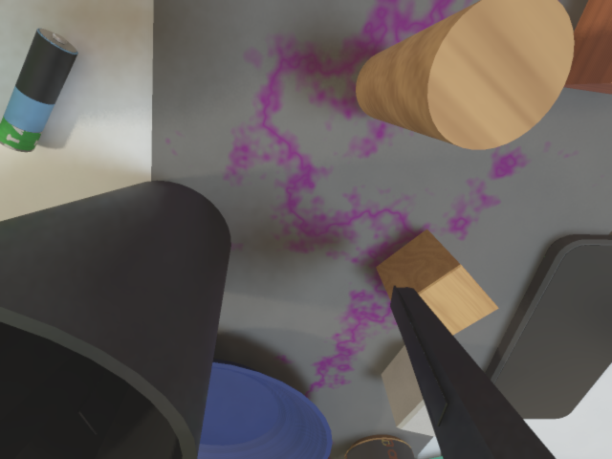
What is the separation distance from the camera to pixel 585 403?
197 mm

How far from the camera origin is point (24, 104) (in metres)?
0.093

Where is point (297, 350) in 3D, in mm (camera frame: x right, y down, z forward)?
(-5, 72, 161)

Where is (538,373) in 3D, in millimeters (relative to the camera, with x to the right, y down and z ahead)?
(140, 87, 163)

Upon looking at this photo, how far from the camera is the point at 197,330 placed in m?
0.064

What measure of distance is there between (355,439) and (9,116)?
0.886 feet

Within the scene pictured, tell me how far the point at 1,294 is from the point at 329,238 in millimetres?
104

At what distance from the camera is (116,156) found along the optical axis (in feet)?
0.365

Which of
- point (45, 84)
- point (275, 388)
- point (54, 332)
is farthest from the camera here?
point (275, 388)

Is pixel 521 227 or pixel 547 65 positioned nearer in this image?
pixel 547 65

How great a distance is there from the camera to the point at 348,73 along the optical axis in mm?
97

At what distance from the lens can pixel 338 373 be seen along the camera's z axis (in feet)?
0.563

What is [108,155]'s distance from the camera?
0.364ft

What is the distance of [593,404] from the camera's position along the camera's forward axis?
19.8cm

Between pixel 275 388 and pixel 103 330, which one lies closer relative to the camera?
pixel 103 330

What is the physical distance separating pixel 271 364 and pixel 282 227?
0.095m

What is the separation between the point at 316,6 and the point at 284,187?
0.207 ft

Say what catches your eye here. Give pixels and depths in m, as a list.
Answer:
- cylinder (473, 74): 0.043 m
- phone (558, 330): 0.147 m
- battery (36, 90): 0.091 m
- cup (120, 307): 0.048 m
- cube (437, 281): 0.102 m
